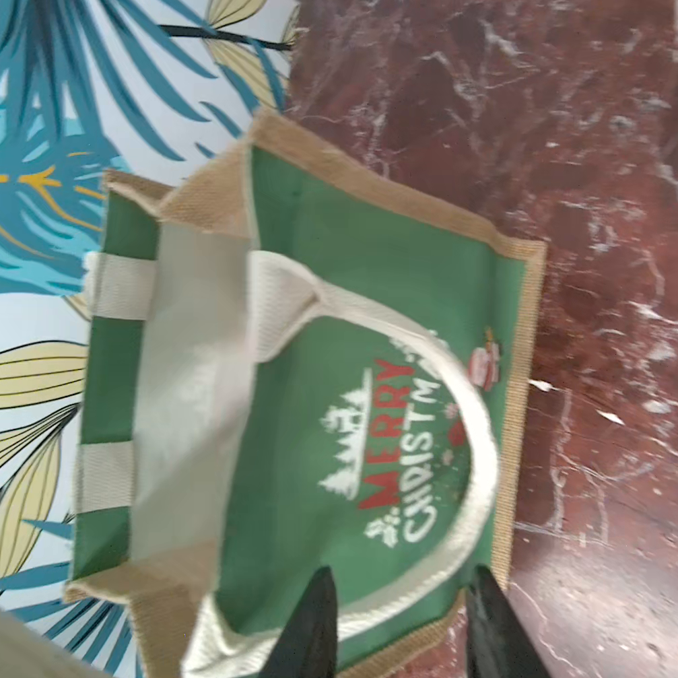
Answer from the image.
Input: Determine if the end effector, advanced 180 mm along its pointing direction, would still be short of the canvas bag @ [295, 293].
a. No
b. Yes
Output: a
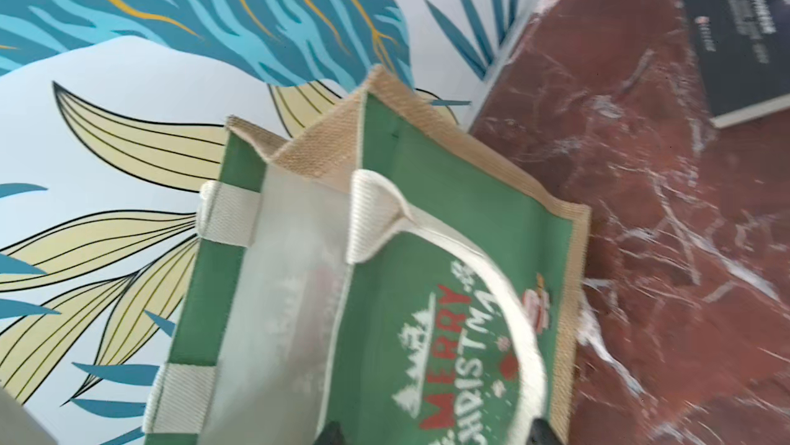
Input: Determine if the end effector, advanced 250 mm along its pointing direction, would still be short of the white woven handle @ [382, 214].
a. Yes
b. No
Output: b
